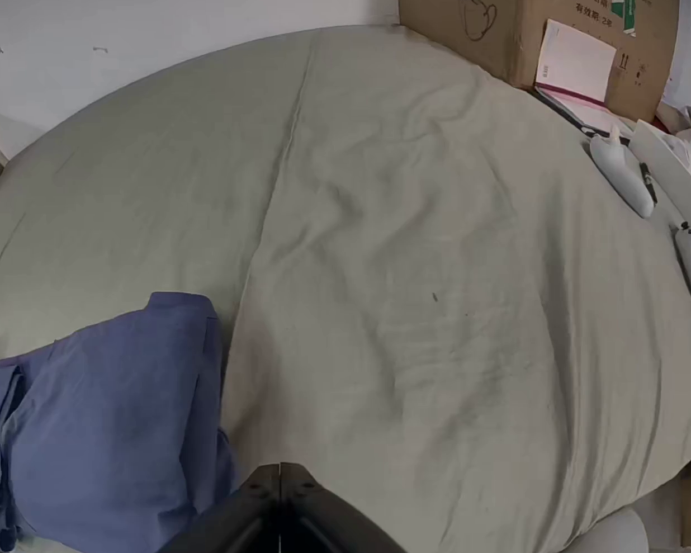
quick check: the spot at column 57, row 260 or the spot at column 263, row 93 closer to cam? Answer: The spot at column 57, row 260
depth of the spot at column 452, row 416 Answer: 16.9 cm
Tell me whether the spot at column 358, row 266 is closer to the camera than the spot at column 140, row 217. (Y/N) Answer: Y
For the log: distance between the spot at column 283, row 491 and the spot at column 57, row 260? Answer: 38.1 cm
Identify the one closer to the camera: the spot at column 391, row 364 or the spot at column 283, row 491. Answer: The spot at column 283, row 491
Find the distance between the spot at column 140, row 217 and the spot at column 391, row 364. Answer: 29.0 cm
